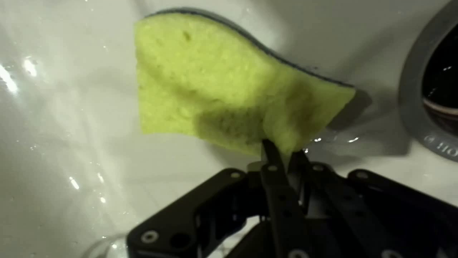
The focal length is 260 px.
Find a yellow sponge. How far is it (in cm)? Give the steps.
Pixel: (193, 68)
Edge pixels: (226, 148), (251, 35)
Apparent size = sqrt((251 - 226)^2 + (148 - 35)^2) = 116 px
True size ≈ 7.2 cm
Distance = focal length * true size / apparent size = 260 * 7.2 / 116 = 16.1 cm
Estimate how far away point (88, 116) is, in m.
0.21
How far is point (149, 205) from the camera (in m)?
0.24
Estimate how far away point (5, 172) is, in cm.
20.4
